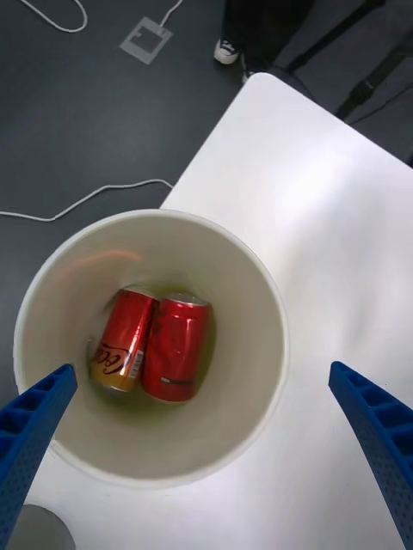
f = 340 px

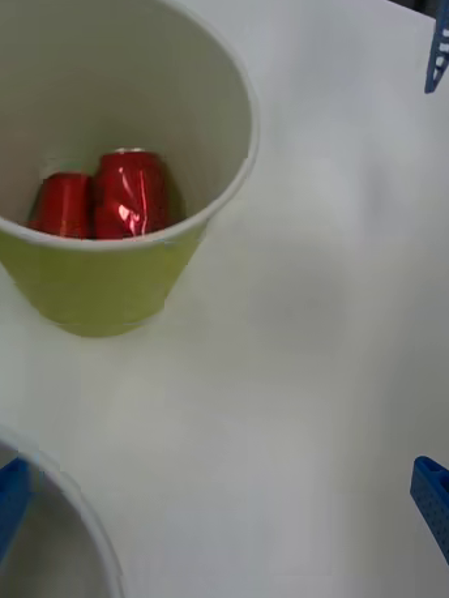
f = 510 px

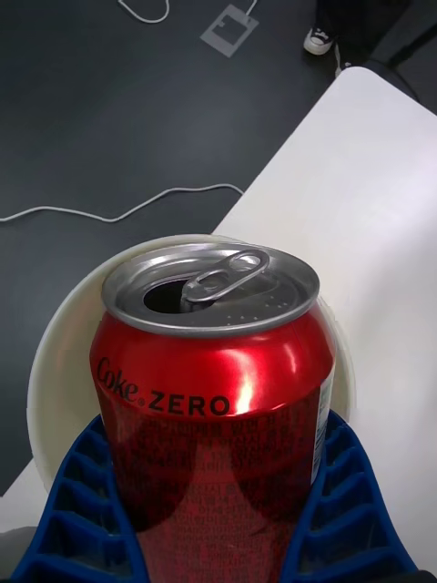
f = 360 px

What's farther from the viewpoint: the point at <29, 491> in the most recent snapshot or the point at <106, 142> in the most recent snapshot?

The point at <106, 142> in the most recent snapshot.

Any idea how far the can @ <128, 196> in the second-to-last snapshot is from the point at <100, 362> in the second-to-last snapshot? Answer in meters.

0.16 m.

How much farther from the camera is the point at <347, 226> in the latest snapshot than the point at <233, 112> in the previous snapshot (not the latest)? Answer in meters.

0.17 m.

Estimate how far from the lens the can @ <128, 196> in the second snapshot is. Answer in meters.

0.44 m.

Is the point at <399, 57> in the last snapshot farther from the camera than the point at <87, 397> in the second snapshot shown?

Yes.

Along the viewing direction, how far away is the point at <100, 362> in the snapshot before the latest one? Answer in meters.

0.49 m.

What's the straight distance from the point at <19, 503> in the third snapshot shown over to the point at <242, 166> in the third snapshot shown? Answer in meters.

1.28 m.

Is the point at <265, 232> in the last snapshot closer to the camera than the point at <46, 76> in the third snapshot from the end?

Yes.

